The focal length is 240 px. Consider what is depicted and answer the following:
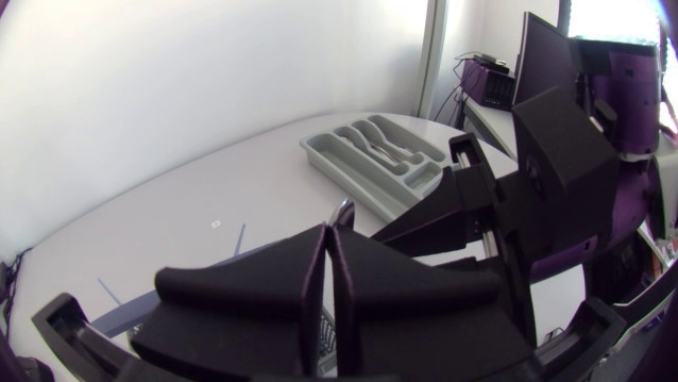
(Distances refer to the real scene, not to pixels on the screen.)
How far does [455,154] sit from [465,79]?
1.253 meters

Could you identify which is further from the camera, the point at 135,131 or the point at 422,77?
the point at 422,77

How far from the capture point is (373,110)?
1022 millimetres

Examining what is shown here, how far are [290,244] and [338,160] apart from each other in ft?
1.737

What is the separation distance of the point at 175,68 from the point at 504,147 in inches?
43.58

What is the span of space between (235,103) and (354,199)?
1.387 ft

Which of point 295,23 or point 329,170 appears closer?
point 329,170

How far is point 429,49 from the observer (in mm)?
685

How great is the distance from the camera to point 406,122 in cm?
79.2

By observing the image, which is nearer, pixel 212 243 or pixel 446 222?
pixel 446 222

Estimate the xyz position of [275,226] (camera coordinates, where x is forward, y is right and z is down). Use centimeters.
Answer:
(44.4, -11.9, 6.8)

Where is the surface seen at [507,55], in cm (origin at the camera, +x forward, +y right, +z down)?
(133.7, 135.6, -102.8)

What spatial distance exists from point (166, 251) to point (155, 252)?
0.089ft

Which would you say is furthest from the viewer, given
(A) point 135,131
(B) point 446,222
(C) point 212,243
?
(A) point 135,131

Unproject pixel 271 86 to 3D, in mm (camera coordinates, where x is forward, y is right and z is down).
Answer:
(646, -199, -307)

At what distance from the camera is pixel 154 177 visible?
528mm

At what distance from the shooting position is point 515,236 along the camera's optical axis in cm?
9.1

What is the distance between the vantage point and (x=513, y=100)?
81.7 centimetres

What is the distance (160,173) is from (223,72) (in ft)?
1.085

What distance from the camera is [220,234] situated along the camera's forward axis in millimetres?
416

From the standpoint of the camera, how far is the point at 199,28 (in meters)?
0.407

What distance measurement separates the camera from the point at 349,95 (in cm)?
87.8

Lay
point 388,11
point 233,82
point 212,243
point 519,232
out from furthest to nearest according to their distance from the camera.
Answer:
point 388,11
point 233,82
point 212,243
point 519,232
